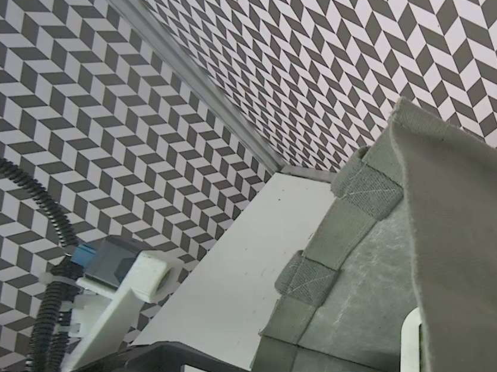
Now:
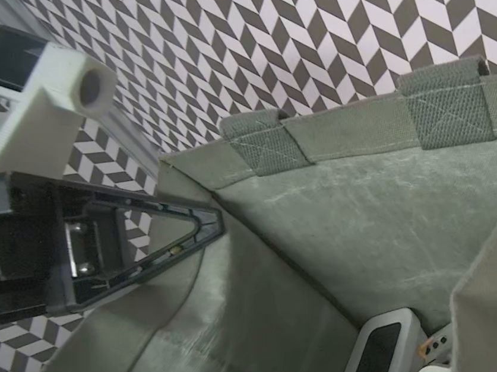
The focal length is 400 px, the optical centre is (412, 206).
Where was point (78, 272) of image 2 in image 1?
moved
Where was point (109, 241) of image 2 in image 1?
moved
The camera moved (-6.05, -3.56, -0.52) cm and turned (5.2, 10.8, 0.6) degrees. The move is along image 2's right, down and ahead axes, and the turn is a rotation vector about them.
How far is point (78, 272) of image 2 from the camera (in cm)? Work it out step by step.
Same point in image 1: it moved, so can't triangulate
Estimated depth ≈ 21.9 cm
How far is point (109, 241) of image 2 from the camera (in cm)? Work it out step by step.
Same point in image 1: it moved, so can't triangulate
Estimated depth ≈ 22.8 cm
